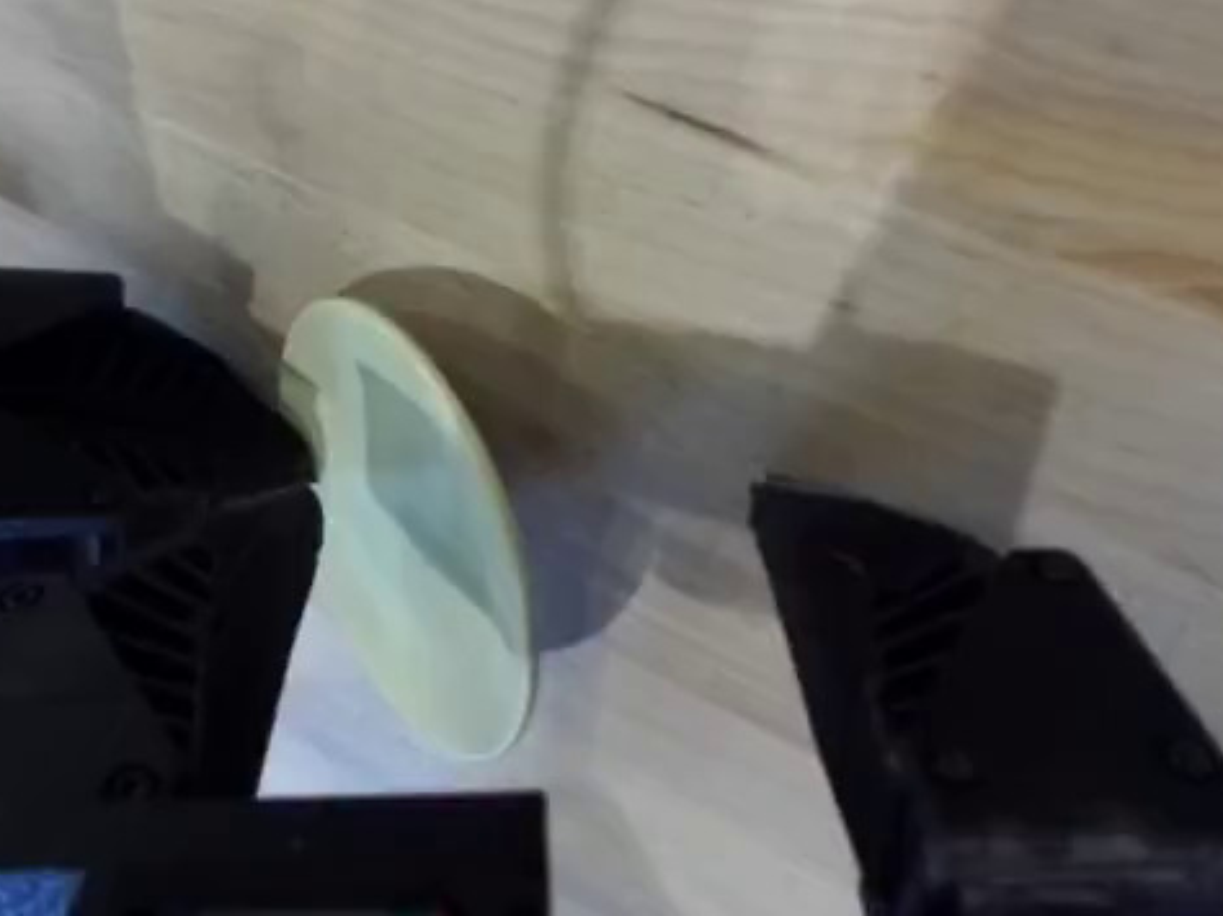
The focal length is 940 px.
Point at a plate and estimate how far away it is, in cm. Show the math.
Location: (429, 545)
Endpoints: (362, 303), (467, 760)
Size in pixels = √((467 − 362)² + (760 − 303)²) = 469 px
Actual size ≈ 11.2 cm
Depth = focal length × actual size ÷ size in pixels = 940 × 11.2 ÷ 469 = 22.4 cm
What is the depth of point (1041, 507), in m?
0.186
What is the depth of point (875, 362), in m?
0.186
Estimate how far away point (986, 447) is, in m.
0.185
